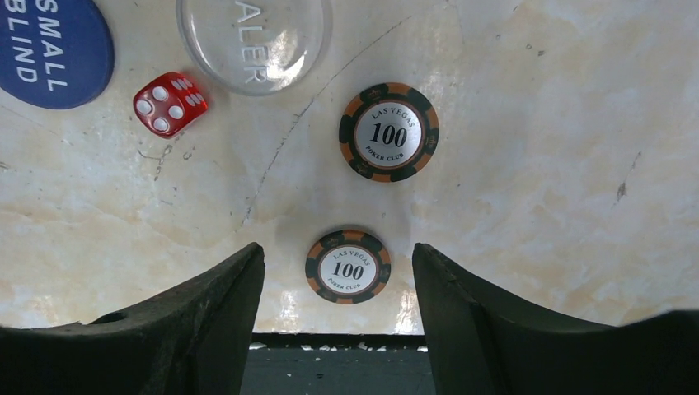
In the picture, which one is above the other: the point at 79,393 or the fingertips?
In the picture, the fingertips are above the point at 79,393.
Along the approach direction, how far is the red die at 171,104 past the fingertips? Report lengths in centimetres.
About 2.1 cm along the axis.
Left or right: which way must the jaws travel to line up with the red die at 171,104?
Easy: left.
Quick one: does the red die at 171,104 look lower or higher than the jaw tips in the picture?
The red die at 171,104 is higher in the picture.
